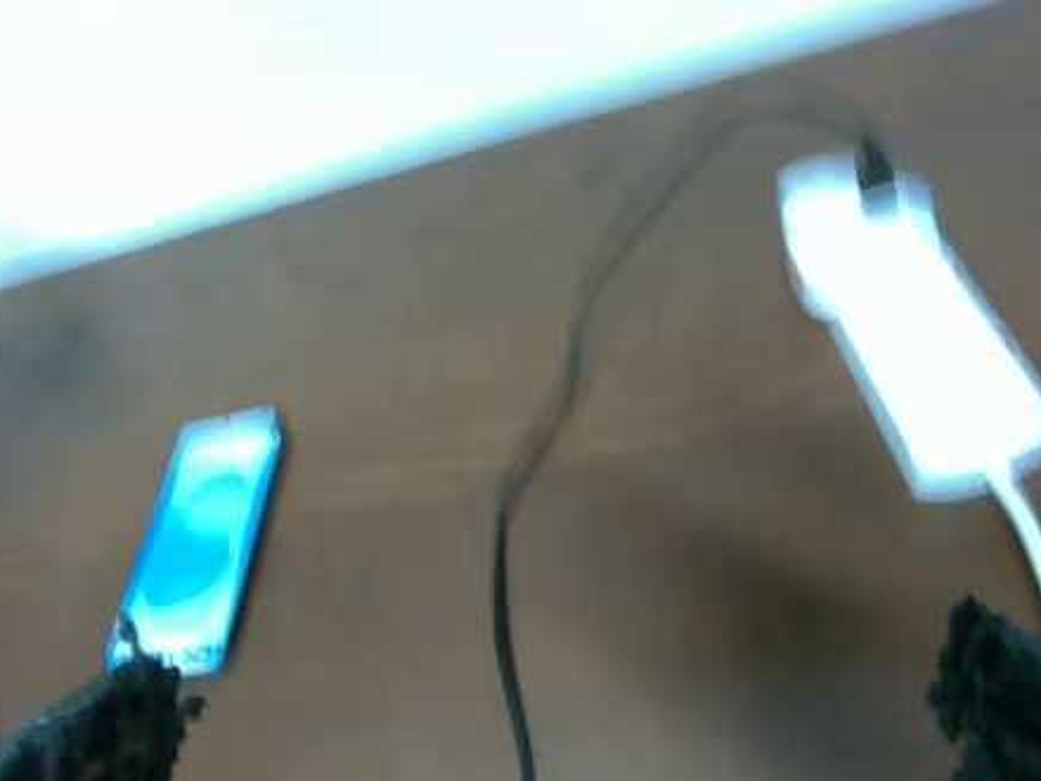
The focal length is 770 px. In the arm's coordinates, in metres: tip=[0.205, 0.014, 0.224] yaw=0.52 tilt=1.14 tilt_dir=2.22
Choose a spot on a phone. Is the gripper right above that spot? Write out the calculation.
Phone: at (183, 599)
Spot straight below the gripper: below the image
Error right in the image ≈ -0.247 m
Error up in the image ≈ 0.152 m
Image right, in the arm's axes = (cos(yaw), sin(yaw)) = (cos(0.52), sin(0.52)) = (0.868, 0.497)
Image up, in the arm's axes = (-sin(yaw), cos(yaw)) = (-0.497, 0.868)
Move = error right × image right + error up × image up = -0.247 × (0.868, 0.497) + 0.152 × (-0.497, 0.868) = (-0.290, 0.009) m
New position = tip + move = (0.205, 0.014) + (-0.290, 0.009) = (-0.085, 0.023) m
Length of the move = √((-0.290)² + 0.009²) = 0.290 m
Lined up (within 0.02 m)? 0.290 ≥ 0.02, so no
